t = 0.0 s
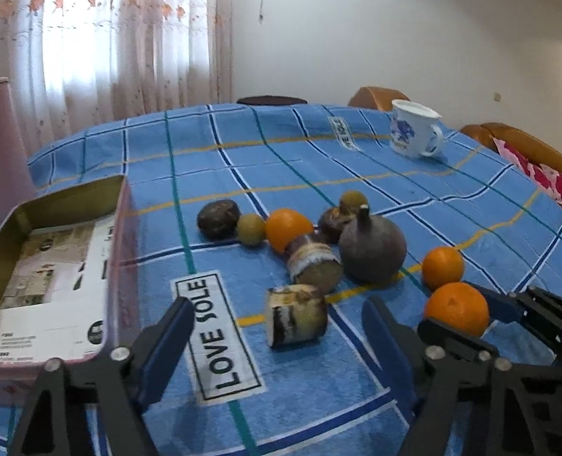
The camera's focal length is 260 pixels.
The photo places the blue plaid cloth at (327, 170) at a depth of 13.7 inches.
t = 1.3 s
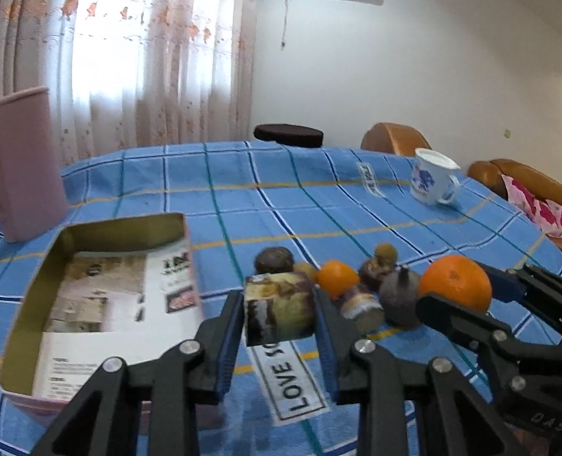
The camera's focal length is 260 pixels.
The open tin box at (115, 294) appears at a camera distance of 7.9 inches.
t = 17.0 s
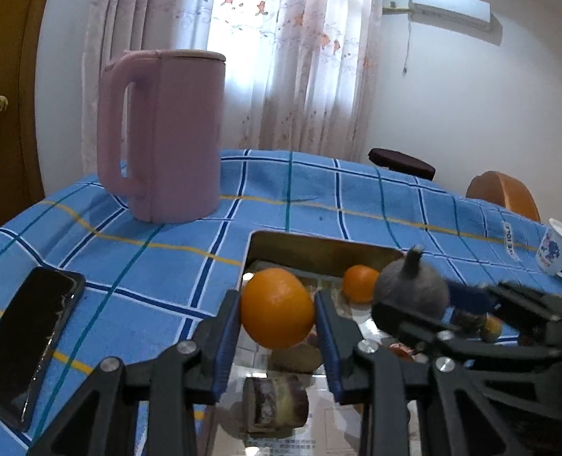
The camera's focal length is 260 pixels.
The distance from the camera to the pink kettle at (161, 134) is 10.2 inches.
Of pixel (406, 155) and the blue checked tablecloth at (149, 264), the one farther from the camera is pixel (406, 155).
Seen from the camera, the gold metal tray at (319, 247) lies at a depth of 9.5 inches.
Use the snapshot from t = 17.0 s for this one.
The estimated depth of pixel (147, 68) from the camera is 8.2 inches.
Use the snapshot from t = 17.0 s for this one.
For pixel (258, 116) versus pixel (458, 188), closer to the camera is pixel (258, 116).
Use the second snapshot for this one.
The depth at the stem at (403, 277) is 7.7 inches.
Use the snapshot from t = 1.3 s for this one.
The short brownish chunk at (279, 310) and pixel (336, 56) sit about 104.8 inches from each other.
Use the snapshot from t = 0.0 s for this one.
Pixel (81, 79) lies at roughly 30.6 inches from the camera.
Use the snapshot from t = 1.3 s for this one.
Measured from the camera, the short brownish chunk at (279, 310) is 4.1 inches away.
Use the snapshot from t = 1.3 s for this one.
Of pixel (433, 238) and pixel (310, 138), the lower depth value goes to pixel (433, 238).
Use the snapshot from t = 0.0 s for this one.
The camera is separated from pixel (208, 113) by 16.2 inches.
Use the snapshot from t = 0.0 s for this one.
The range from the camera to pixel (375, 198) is 11.4 inches.
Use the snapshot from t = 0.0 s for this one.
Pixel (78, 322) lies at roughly 5.2 inches from the camera.
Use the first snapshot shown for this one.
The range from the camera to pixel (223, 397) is 4.3 inches.
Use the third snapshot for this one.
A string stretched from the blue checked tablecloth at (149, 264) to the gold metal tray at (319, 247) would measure 6.5 inches.
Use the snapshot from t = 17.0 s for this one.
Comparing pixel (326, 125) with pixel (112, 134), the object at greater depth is pixel (326, 125).
